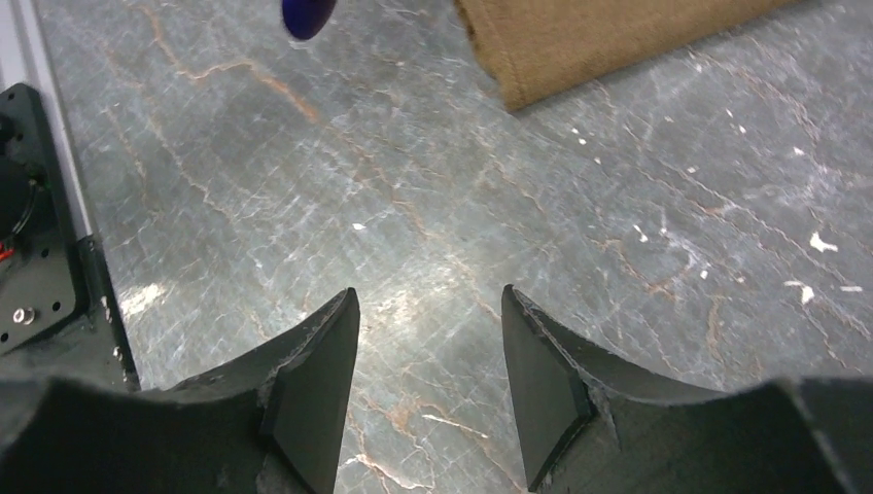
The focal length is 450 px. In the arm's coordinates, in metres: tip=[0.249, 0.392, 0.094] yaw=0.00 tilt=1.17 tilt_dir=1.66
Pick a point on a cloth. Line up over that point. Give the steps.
Cloth: pixel (550, 43)
Spot straight below the gripper: (464, 324)
Offset right in the image ≈ 0.051 m
Offset up in the image ≈ 0.141 m
Image right, in the arm's axes = (cos(yaw), sin(yaw)) = (cos(0.00), sin(0.00)) = (1.000, 0.000)
Image up, in the arm's axes = (-sin(yaw), cos(yaw)) = (0.000, 1.000)
Move = offset right · image right + offset up · image up = 0.051 · (1.000, 0.000) + 0.141 · (0.000, 1.000) = (0.051, 0.141) m
Goal = tip + move = (0.249, 0.392) + (0.051, 0.141) = (0.300, 0.533) m
Distance to move = √(0.051² + 0.141²) = 0.150 m
Lined up to begin with (within 0.02 m)? 0.150 ≥ 0.02, so no
